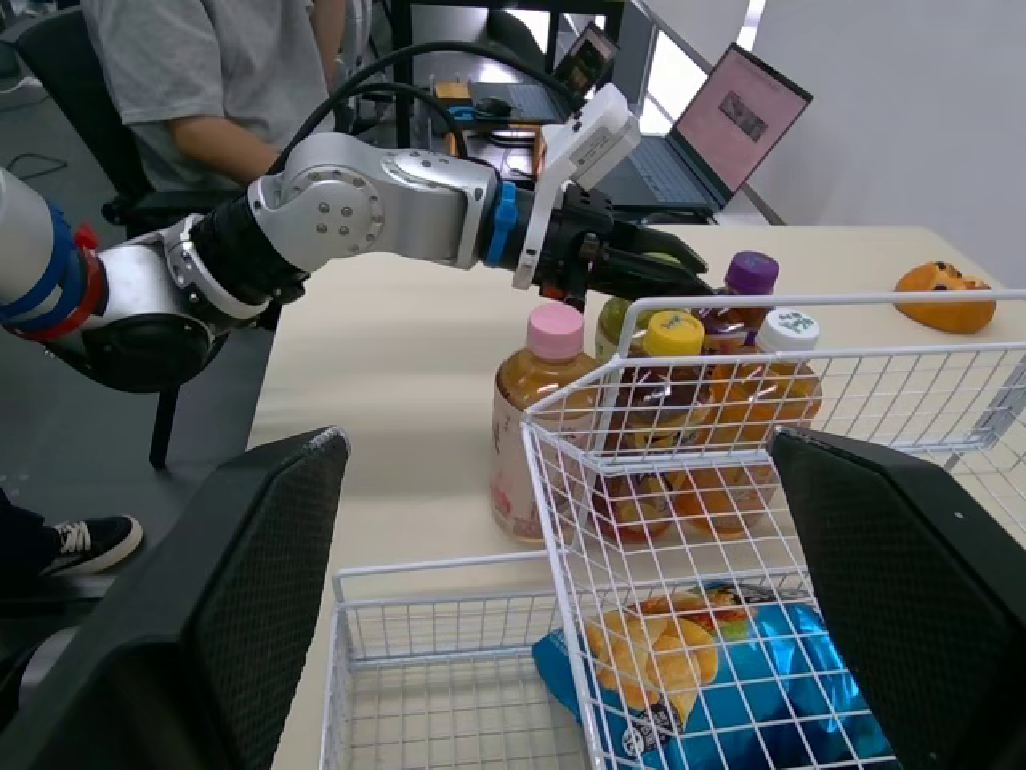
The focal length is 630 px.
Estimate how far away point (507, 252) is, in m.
0.353
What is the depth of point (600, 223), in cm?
34.4
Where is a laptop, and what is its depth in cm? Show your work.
Pixel: (763, 103)
Edge pixels: (645, 210), (778, 73)
Apparent size = sqrt((778 - 645)**2 + (210 - 73)**2) = 191 px
Actual size ~ 32.3 cm
Depth = focal length * actual size / apparent size = 630 * 32.3 / 191 = 106.5 cm
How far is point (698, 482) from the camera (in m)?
0.366
